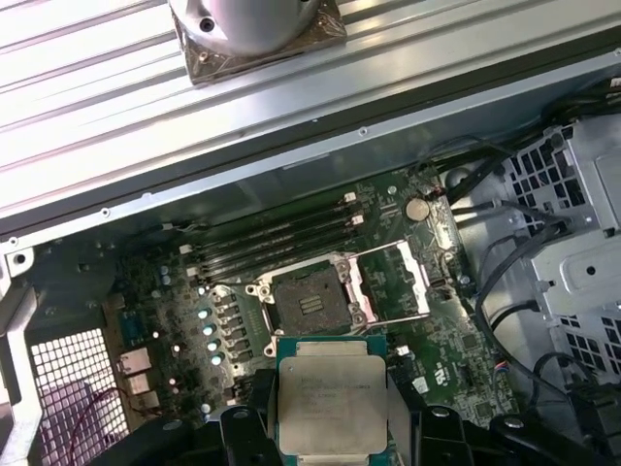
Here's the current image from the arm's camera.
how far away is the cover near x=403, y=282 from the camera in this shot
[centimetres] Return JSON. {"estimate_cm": 33.7}
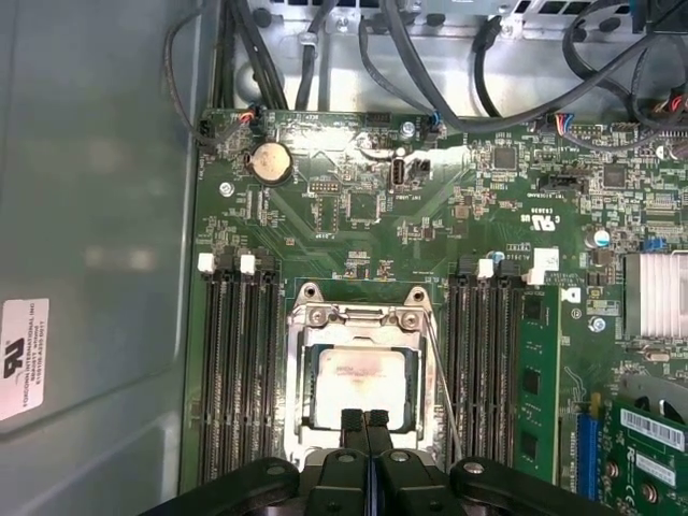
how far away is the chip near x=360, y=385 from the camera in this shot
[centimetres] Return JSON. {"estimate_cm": 20.9}
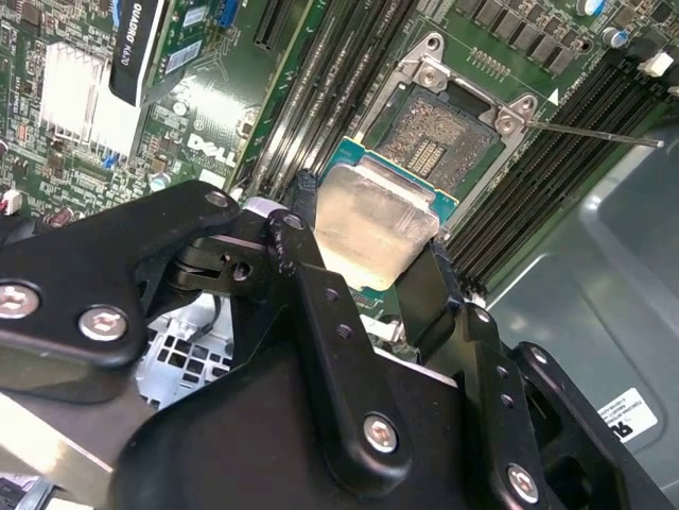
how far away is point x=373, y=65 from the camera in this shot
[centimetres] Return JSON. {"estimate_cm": 19.1}
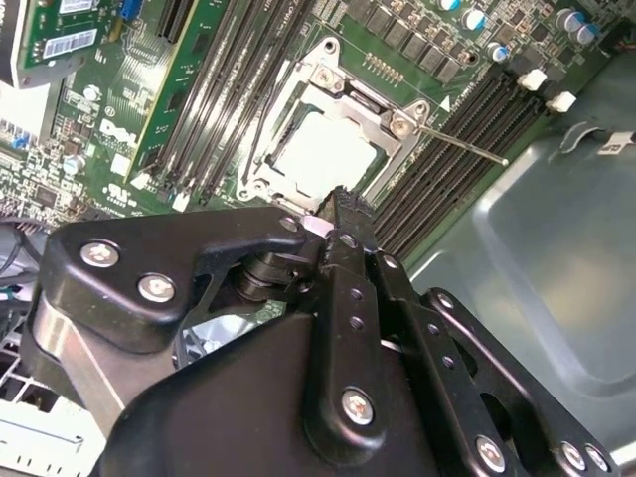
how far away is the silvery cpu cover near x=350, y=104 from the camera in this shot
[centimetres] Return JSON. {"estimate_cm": 19.7}
